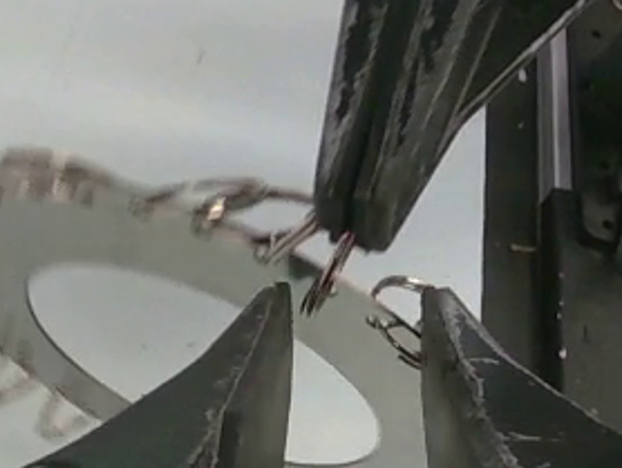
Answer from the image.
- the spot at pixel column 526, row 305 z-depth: 44.8 cm
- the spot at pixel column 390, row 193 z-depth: 12.2 cm
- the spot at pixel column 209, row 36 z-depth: 48.0 cm
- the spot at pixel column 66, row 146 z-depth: 42.8 cm
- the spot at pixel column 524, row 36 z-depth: 14.8 cm
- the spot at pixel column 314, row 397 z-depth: 39.0 cm
